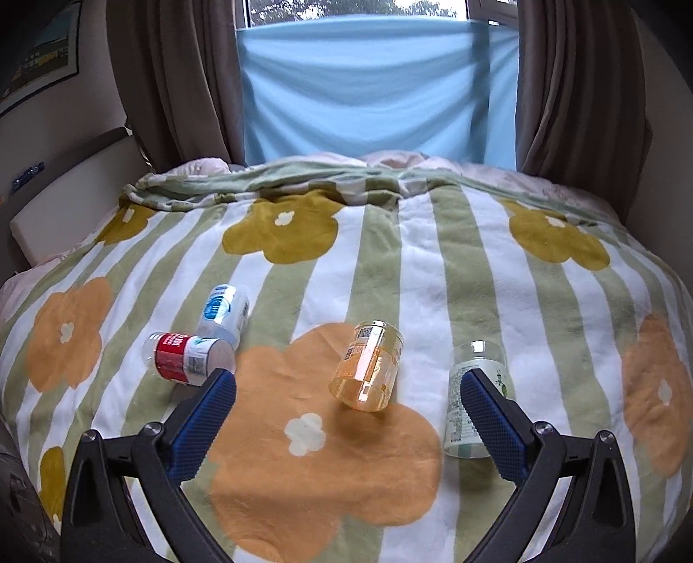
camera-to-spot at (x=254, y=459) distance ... 22 centimetres
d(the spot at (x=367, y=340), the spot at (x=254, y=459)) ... 17 centimetres
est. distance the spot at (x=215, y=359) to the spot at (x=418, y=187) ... 49 centimetres
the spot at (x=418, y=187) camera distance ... 52 centimetres
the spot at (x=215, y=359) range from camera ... 26 centimetres
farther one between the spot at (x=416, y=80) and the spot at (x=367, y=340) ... the spot at (x=416, y=80)
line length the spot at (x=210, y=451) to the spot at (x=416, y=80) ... 112 centimetres
